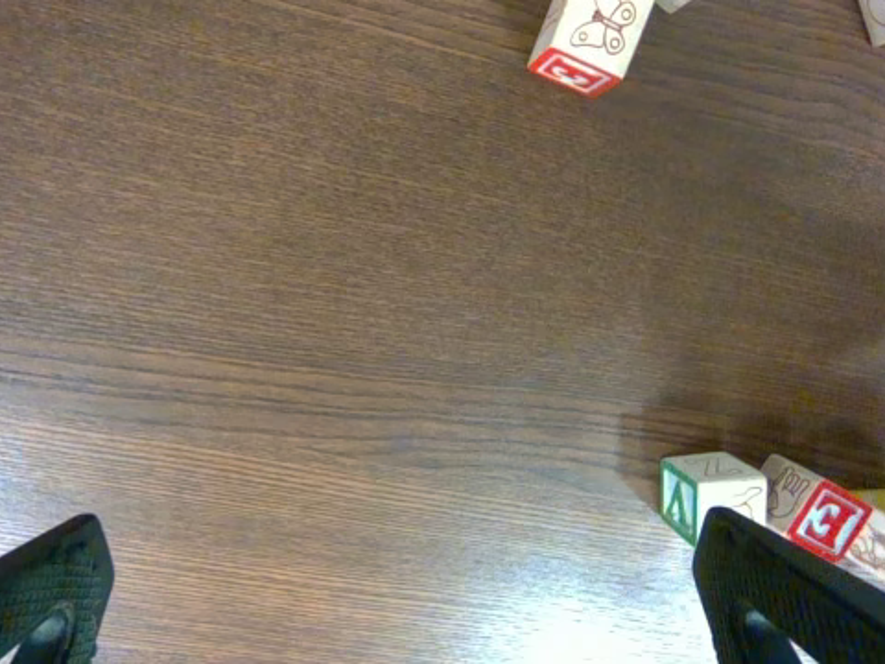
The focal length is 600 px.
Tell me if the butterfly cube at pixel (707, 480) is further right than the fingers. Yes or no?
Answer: yes
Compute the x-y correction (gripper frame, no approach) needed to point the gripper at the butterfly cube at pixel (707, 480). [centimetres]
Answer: right 12.3 centimetres, then down 8.9 centimetres
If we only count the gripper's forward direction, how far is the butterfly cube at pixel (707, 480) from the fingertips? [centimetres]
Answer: 12.2 centimetres
